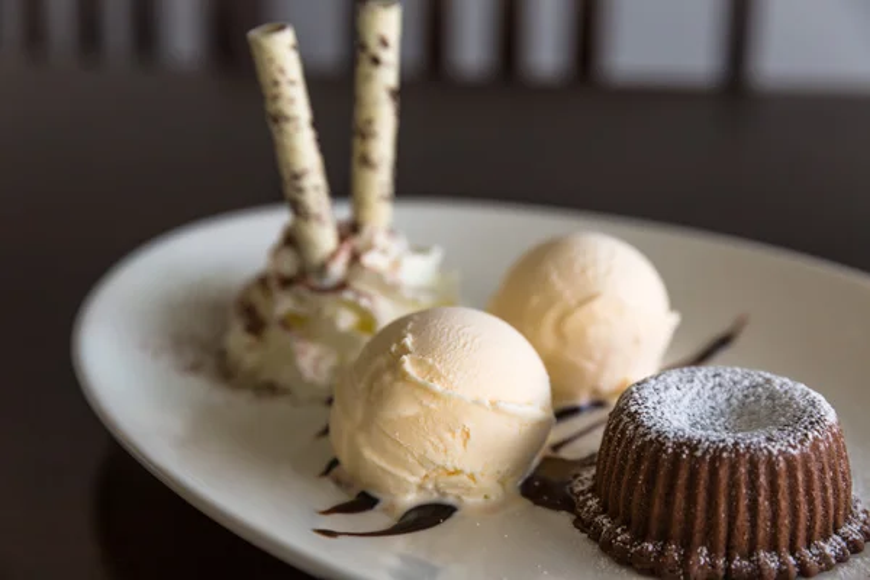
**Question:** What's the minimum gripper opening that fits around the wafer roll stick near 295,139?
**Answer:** 1.2cm

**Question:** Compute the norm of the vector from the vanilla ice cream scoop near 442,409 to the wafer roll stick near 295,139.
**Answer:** 10.8cm

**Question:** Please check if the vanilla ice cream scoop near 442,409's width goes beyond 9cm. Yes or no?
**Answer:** No

